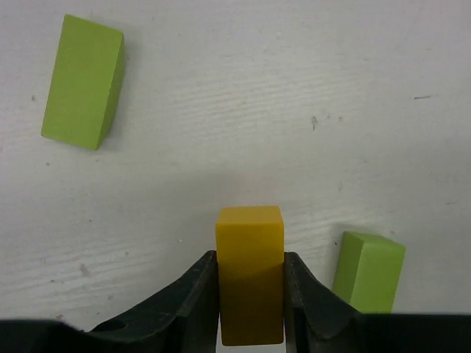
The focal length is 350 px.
The real-world length of the lime green block near 88,67 comes to approximately 5.3 cm.
The lime green block near 88,67 appears at a camera distance of 15.3 cm.
Along the camera's viewing axis, the yellow block near 249,230 is 12.7 cm out.
